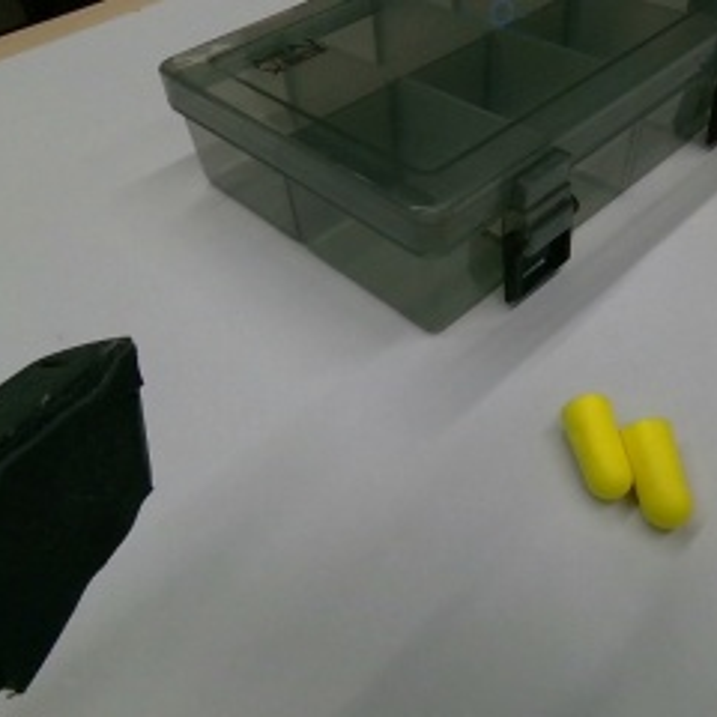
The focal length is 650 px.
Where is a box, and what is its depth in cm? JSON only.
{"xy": [425, 129], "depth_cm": 18.6}
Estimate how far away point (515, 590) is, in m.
0.141
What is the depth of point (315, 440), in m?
0.170
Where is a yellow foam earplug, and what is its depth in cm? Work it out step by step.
Location: (590, 422)
Edges: (581, 395), (613, 501)
Size in the image = sqrt((613 - 581)^2 + (501 - 395)^2) = 111 px
Actual size ≈ 2.6 cm
Distance from the camera = focal length * actual size / size in the image = 650 * 2.6 / 111 = 15.2 cm
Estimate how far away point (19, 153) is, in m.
0.279
